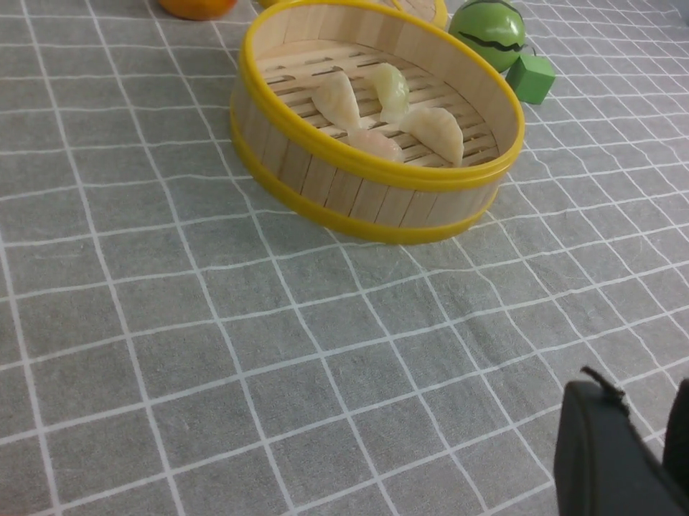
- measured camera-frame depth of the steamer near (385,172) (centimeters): 41.7
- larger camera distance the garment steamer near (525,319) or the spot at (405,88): garment steamer not visible
